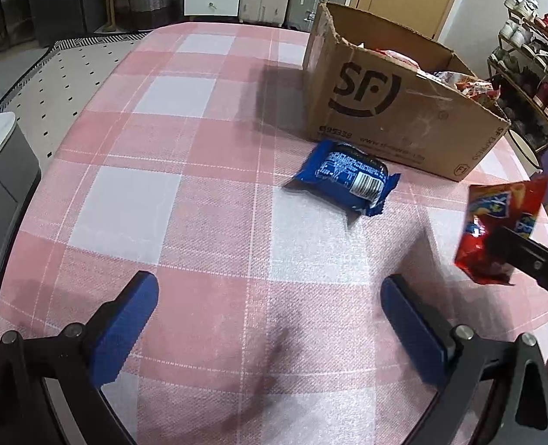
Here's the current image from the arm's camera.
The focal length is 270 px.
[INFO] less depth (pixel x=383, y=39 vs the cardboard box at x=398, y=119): cardboard box at x=398, y=119
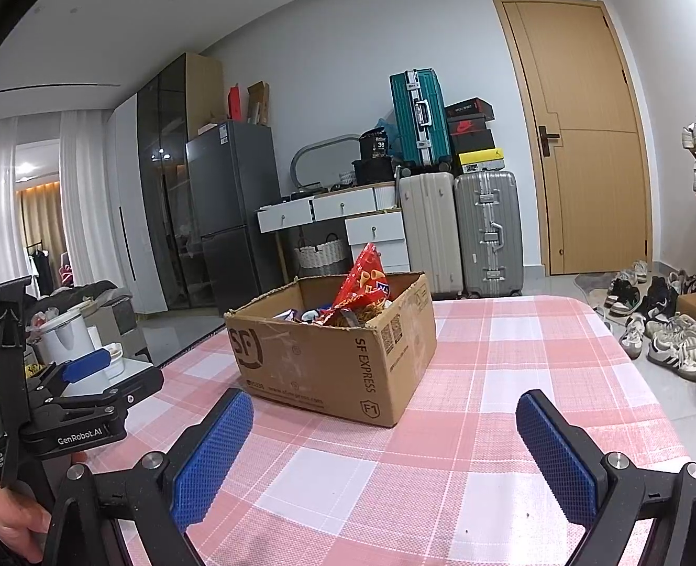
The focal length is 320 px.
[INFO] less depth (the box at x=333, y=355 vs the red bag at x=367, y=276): box
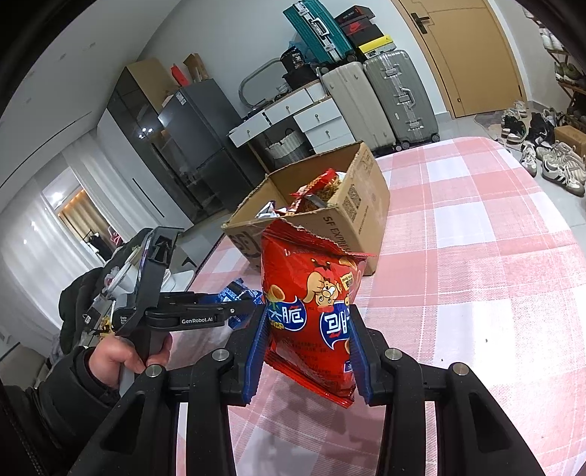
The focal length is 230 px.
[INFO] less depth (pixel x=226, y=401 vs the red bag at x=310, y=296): pixel x=226, y=401
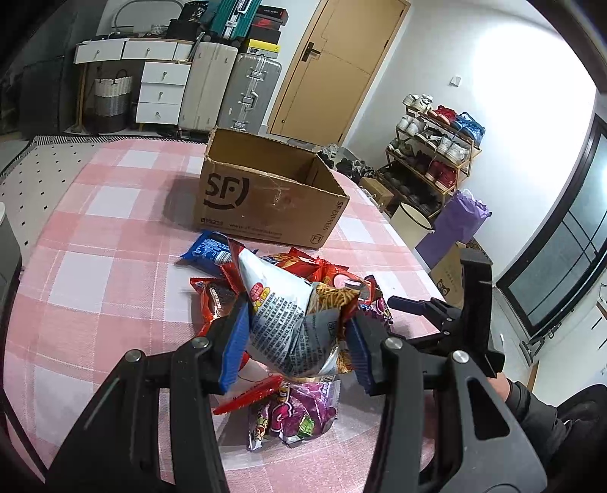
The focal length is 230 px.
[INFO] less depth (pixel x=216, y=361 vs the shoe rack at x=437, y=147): pixel x=216, y=361
